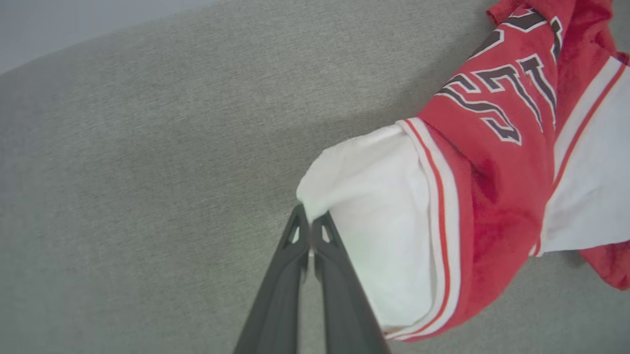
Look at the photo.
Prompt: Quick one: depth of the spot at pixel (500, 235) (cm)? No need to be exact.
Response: 14

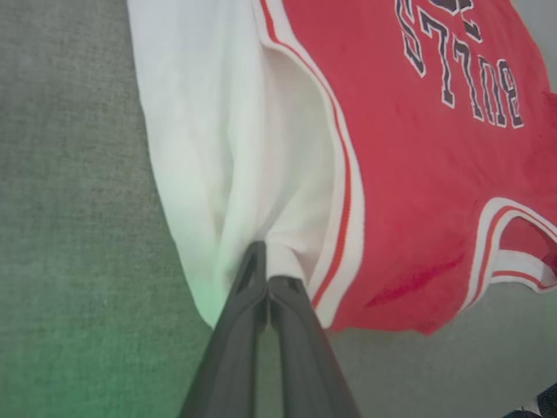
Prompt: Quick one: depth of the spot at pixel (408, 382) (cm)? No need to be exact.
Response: 14

